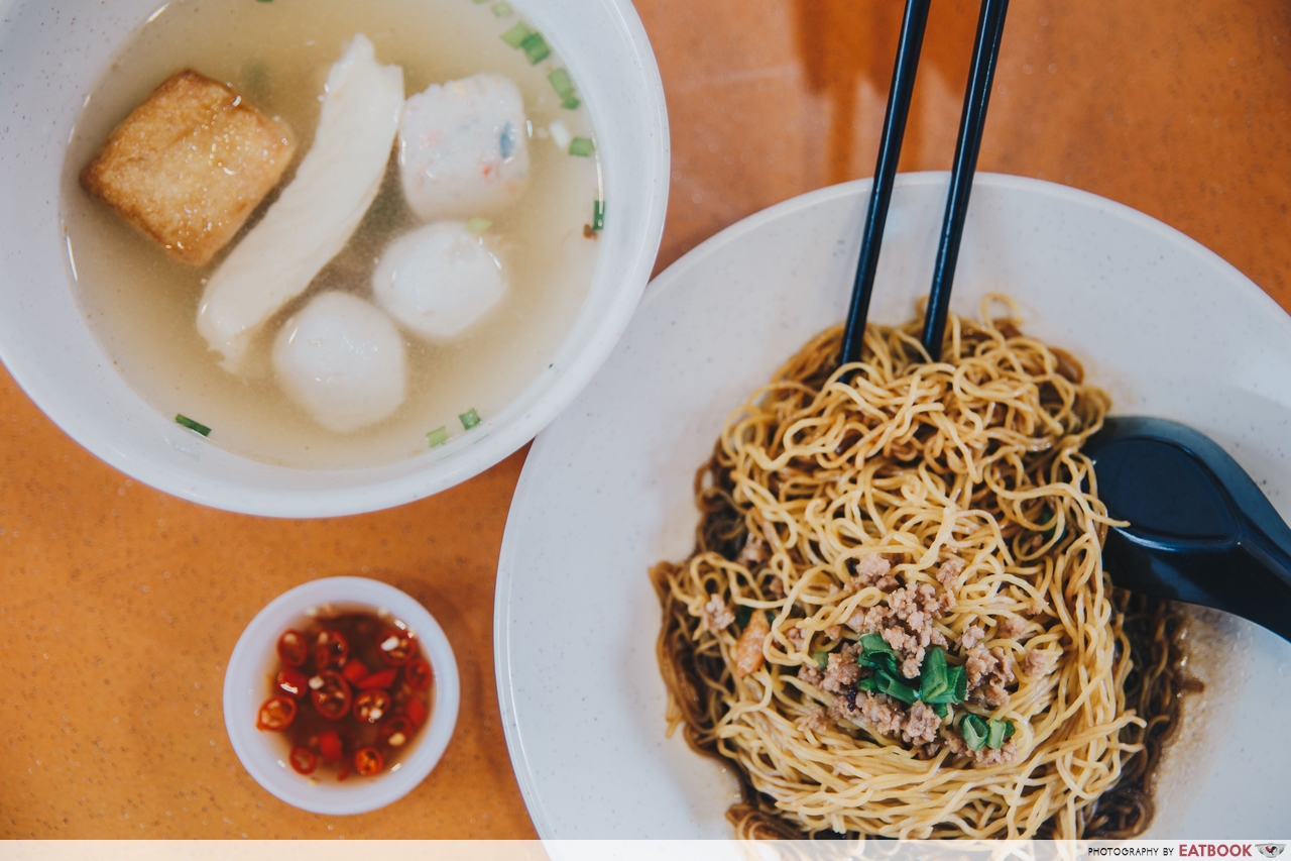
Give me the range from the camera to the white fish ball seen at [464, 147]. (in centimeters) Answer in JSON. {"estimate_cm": 27.5}
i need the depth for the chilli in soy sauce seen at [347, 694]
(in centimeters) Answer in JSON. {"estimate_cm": 30.0}
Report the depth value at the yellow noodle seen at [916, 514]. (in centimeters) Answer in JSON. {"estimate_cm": 27.7}
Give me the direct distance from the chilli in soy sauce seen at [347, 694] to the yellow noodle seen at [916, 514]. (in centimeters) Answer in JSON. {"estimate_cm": 17.3}
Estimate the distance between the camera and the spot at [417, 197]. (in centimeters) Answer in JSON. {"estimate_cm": 28.0}
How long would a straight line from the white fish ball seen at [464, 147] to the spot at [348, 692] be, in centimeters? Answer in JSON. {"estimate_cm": 16.2}
